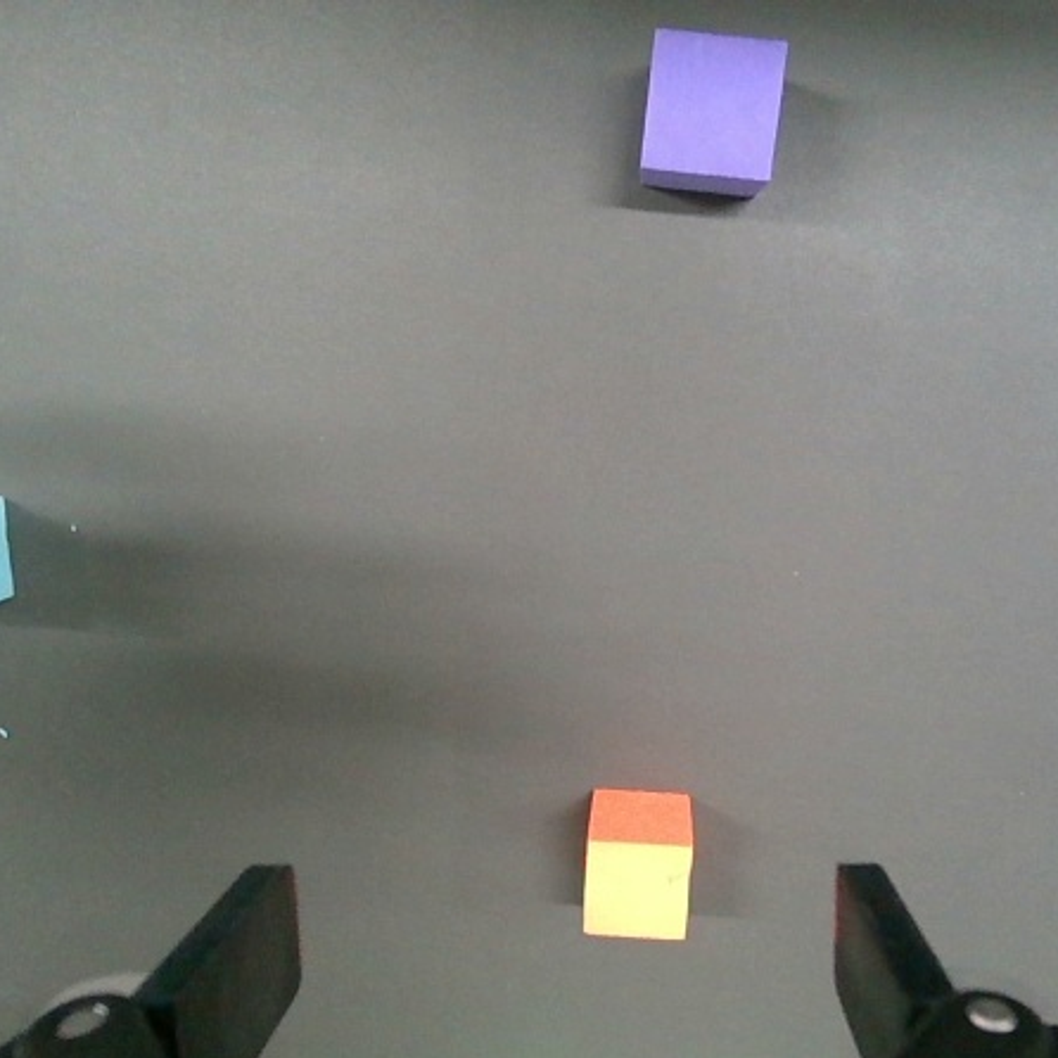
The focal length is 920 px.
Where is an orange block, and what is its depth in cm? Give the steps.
Location: (636, 829)
Endpoints: (634, 935), (643, 793)
Size in pixels = √((643 − 634)² + (935 − 793)²) = 142 px
True size ≈ 8.1 cm
Depth = focal length × true size ÷ size in pixels = 920 × 8.1 ÷ 142 = 52.5 cm
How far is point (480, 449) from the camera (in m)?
0.516
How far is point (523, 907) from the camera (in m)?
0.590
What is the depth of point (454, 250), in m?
0.489
